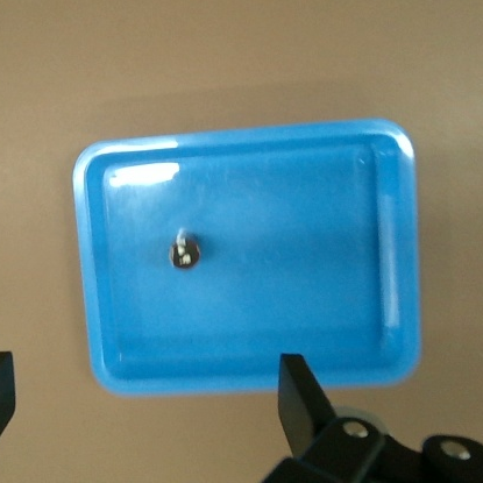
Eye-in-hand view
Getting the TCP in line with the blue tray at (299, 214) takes 139 millimetres right and 29 millimetres up.
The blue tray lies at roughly 467 millimetres from the camera.
